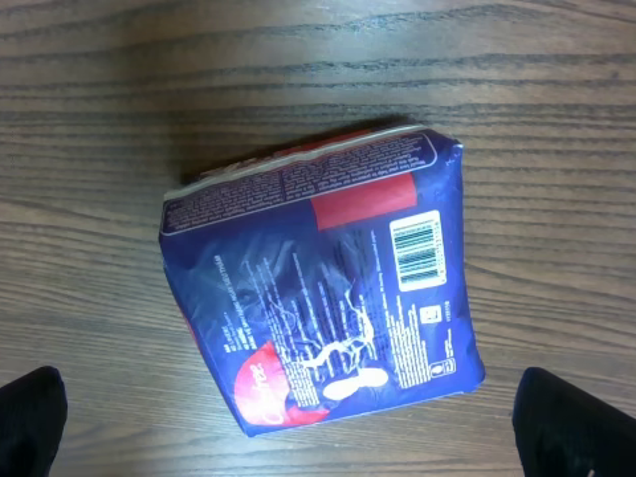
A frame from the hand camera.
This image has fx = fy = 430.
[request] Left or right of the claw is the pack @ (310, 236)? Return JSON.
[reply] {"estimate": "right"}
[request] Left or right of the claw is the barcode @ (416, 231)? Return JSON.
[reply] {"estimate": "right"}
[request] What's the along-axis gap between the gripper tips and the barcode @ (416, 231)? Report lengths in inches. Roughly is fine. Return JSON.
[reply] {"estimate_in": 3}
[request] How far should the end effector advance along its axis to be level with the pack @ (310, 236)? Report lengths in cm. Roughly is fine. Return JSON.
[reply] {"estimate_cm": 7}
